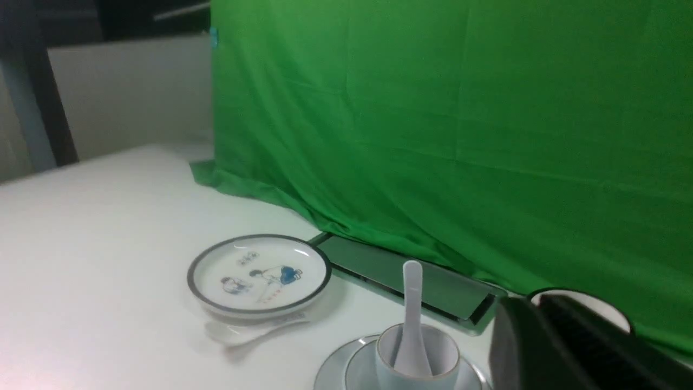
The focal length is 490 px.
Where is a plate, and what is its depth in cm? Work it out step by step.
Position in the image: (258, 277)
Edge pixels: (187, 277), (329, 277)
Apparent size = 329 - 187 = 142 px
Actual size: about 18.5 cm
Distance from the camera = focal length * actual size / apparent size = 490 * 18.5 / 142 = 63.8 cm
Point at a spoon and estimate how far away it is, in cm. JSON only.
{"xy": [412, 364], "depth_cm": 44.6}
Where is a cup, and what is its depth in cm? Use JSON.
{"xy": [446, 361], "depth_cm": 43.9}
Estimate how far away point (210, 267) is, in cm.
68.6
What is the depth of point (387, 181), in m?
0.755
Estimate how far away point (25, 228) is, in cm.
78.1
